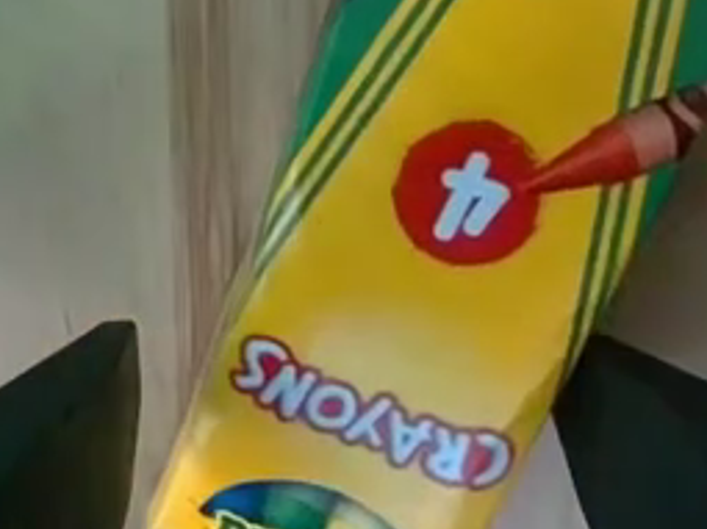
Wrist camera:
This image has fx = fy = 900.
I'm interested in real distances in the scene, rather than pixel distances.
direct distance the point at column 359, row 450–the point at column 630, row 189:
3.8 centimeters
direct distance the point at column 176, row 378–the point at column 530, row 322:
5.1 centimeters
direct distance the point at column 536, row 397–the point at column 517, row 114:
2.8 centimeters
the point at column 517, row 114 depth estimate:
8.5 centimeters
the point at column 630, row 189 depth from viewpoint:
8.7 centimeters
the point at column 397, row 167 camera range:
8.8 centimeters
